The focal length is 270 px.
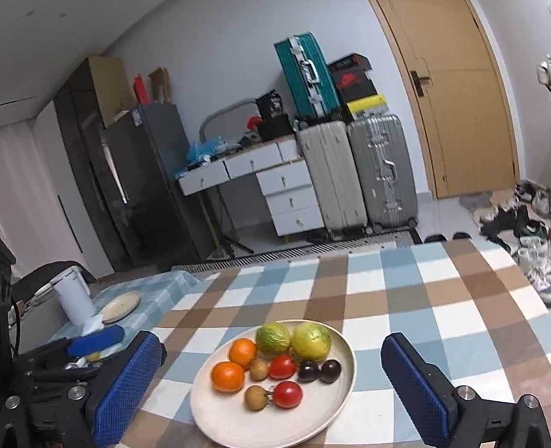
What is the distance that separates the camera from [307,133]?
1.588m

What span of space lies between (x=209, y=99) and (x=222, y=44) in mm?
527

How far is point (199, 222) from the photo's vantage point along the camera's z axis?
2.163m

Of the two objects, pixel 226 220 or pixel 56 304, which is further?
pixel 226 220

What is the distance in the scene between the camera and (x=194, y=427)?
9.09 inches

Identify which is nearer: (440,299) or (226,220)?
(440,299)

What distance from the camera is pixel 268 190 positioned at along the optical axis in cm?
178.9

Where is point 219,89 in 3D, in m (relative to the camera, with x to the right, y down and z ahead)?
(-0.463, -1.166, 2.075)

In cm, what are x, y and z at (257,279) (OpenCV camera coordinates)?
(-3.7, 11.7, 56.0)

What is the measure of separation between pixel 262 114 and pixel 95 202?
192.8 cm

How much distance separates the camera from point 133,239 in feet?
7.603

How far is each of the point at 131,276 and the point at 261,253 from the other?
131.9 cm

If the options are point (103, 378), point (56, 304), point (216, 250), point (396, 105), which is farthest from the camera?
point (216, 250)

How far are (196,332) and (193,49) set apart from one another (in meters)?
2.457

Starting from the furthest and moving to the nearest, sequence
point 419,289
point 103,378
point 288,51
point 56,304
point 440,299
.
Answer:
point 288,51
point 56,304
point 419,289
point 440,299
point 103,378

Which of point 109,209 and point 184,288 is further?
point 109,209

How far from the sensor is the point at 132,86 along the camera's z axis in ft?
7.428

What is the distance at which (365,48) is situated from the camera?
5.461ft

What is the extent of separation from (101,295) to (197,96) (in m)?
1.820

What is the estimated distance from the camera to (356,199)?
5.390 feet

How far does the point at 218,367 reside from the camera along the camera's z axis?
0.271 meters

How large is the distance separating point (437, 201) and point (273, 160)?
4.412 feet

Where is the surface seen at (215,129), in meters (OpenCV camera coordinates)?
(-0.508, -0.828, 2.187)
